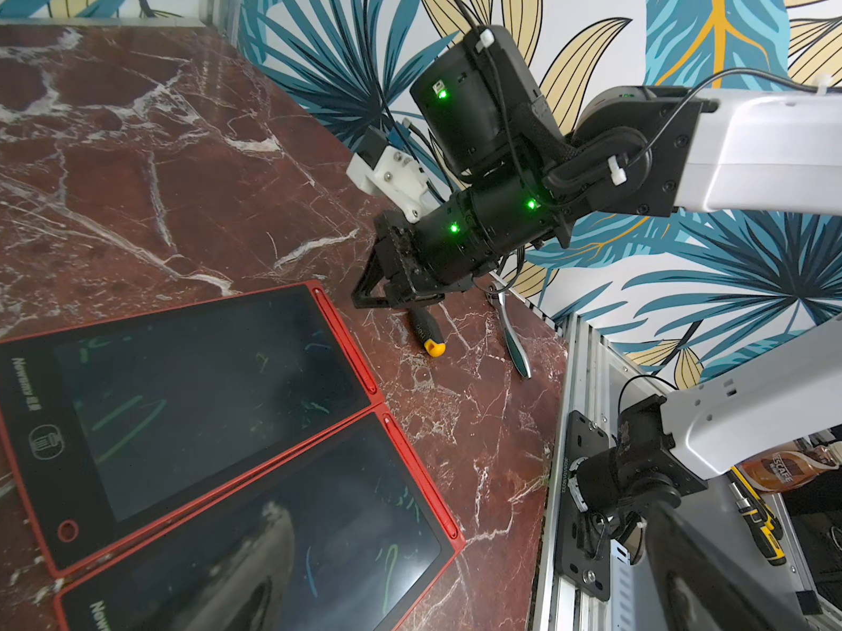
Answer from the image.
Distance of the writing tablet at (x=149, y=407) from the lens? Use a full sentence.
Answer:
In camera coordinates, the writing tablet at (x=149, y=407) has a depth of 250 millimeters.
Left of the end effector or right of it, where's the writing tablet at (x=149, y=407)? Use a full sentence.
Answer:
From the hand's current position, the writing tablet at (x=149, y=407) is to the left.
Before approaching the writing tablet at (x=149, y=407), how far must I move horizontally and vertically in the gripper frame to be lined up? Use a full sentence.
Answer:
In the gripper frame, pointing the fingers straight at the writing tablet at (x=149, y=407) calls for a shift of 224 millimeters left and 78 millimeters down.
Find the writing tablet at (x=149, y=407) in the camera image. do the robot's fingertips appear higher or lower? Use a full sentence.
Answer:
The robot's fingertips are lower in the camera image.
